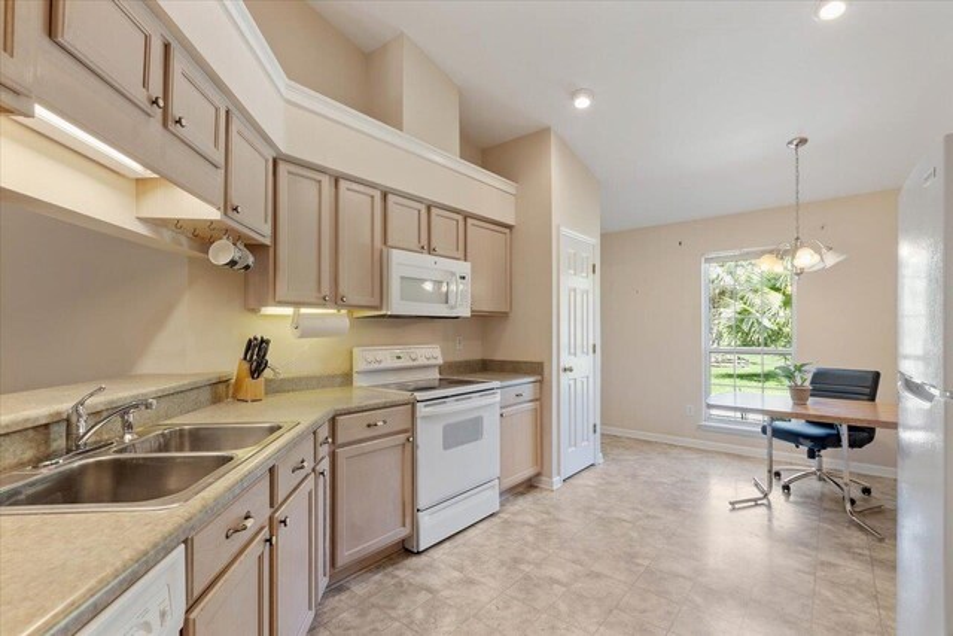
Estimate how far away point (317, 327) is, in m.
2.508
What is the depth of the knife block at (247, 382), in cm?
227.9
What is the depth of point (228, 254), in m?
1.948
